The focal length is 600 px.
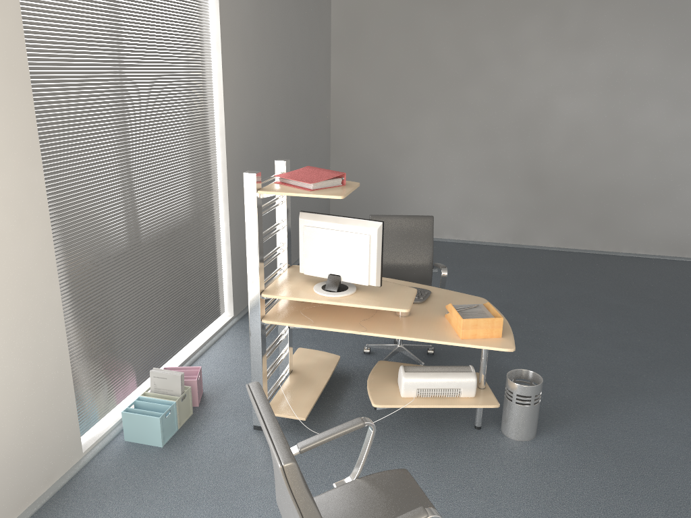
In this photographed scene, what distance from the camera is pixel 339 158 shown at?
7.71 metres

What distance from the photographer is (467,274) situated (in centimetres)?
645

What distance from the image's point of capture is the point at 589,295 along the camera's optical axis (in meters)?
5.88

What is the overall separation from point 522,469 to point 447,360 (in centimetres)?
131

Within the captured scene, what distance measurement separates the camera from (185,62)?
4.14 m

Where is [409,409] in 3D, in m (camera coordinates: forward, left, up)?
(3.87, -0.41, -0.97)

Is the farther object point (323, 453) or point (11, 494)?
point (323, 453)

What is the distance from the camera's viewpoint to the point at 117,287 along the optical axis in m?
3.60

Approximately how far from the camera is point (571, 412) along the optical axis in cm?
386

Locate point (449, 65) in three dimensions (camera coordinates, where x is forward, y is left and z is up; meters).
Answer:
(7.06, -1.22, 2.28)

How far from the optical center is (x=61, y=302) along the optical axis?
3029 millimetres

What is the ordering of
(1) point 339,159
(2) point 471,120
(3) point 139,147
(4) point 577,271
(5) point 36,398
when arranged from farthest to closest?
(1) point 339,159 > (2) point 471,120 > (4) point 577,271 > (3) point 139,147 > (5) point 36,398

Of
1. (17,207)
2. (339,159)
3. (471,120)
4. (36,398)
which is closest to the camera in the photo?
(17,207)

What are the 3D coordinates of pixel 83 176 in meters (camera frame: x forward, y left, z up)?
(3.22, 1.41, 0.44)

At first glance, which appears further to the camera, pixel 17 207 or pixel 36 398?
pixel 36 398

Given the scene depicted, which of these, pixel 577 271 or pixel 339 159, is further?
pixel 339 159

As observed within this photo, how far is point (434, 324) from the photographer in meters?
3.36

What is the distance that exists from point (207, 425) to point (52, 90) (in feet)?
6.81

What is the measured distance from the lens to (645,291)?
19.7ft

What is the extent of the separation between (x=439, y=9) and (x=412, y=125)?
52.6 inches

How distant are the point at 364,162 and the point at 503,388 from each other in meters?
4.19

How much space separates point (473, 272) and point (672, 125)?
2796mm

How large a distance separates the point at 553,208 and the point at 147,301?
16.8ft
